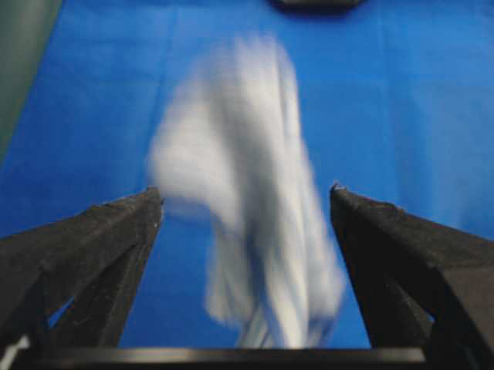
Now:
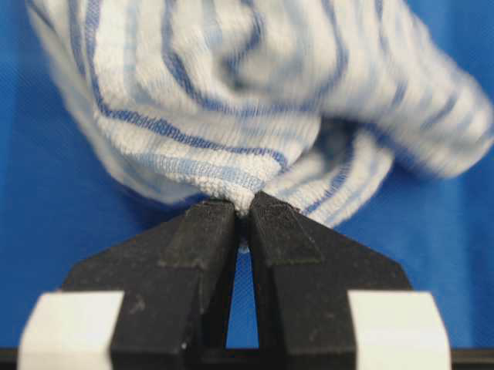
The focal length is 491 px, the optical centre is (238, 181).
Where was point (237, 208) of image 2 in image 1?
moved
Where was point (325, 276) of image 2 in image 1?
on the gripper
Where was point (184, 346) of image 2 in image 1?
on the gripper
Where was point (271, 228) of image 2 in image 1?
on the gripper
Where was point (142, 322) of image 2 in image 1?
on the gripper
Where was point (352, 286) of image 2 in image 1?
on the gripper
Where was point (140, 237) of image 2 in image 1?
on the gripper
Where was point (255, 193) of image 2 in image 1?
moved
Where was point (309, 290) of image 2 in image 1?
on the gripper
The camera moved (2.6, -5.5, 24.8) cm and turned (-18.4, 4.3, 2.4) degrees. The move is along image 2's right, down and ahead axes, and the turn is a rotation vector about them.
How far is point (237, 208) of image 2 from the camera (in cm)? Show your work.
Same point in image 1: it moved, so can't triangulate
Estimated depth: about 12.8 cm
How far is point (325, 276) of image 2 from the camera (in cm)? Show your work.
Same point in image 1: it moves with the camera, so can't triangulate
Estimated depth: about 8.9 cm
